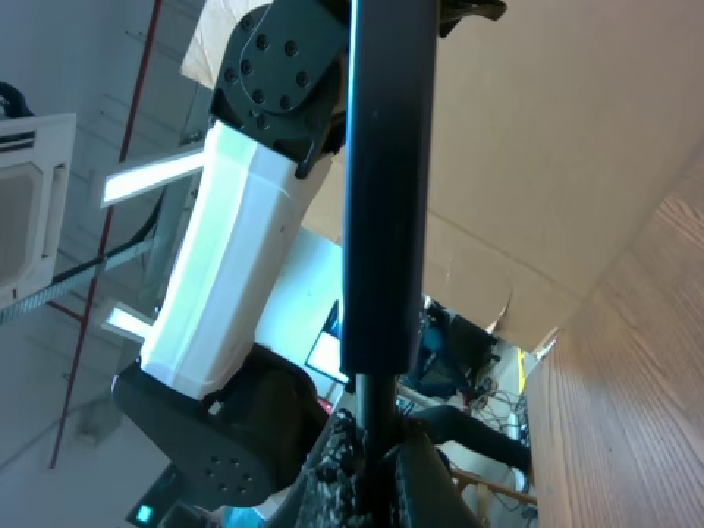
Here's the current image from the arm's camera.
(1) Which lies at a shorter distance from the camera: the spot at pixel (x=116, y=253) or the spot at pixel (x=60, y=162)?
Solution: spot at pixel (x=60, y=162)
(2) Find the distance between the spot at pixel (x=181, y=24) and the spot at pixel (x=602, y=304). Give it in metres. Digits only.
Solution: 3.50
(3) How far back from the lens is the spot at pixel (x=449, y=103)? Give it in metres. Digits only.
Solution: 0.78
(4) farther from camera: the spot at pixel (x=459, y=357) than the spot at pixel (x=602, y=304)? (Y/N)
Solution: Y
